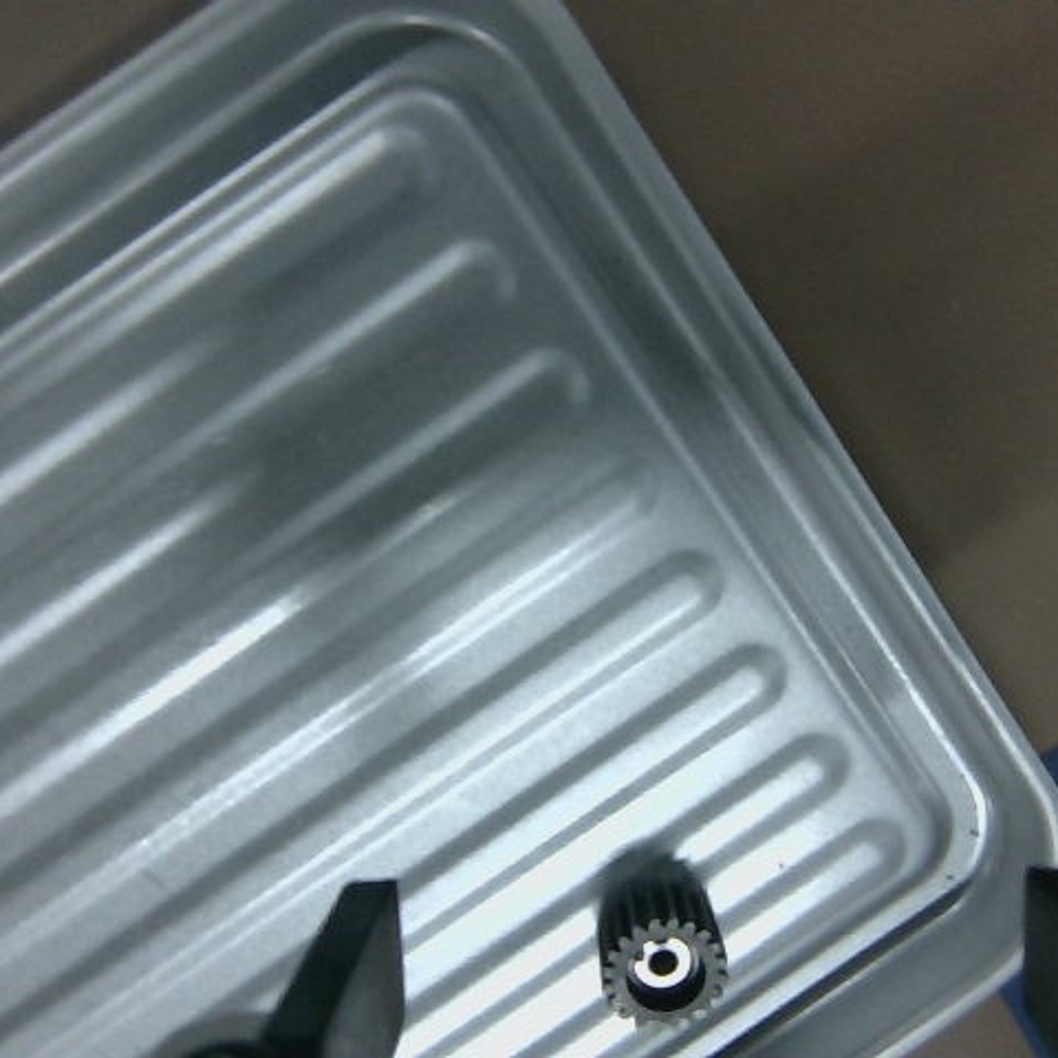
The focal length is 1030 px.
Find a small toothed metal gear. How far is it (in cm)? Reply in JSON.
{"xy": [657, 931], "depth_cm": 17.2}
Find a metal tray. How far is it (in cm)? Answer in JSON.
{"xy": [397, 519], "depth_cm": 16.6}
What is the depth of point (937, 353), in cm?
17.3
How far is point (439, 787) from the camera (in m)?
0.175
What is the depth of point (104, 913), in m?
0.171
